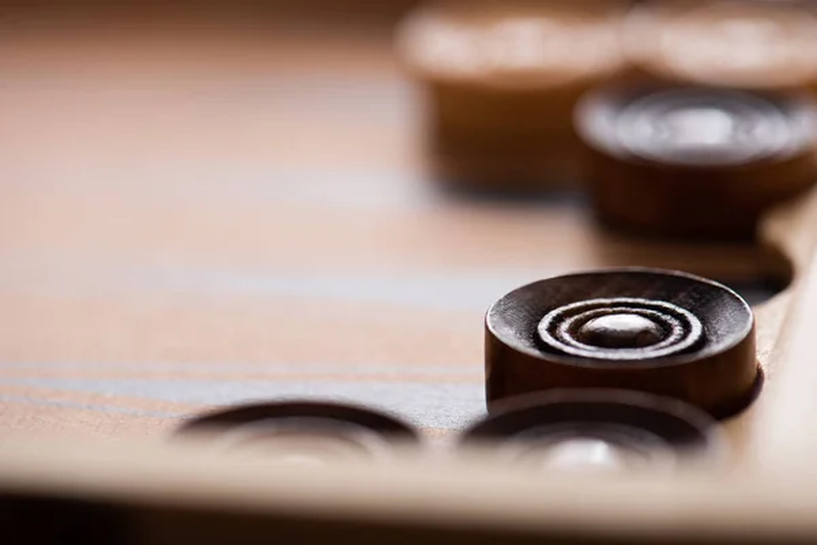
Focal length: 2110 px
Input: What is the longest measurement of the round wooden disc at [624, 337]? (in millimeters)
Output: Approx. 30mm
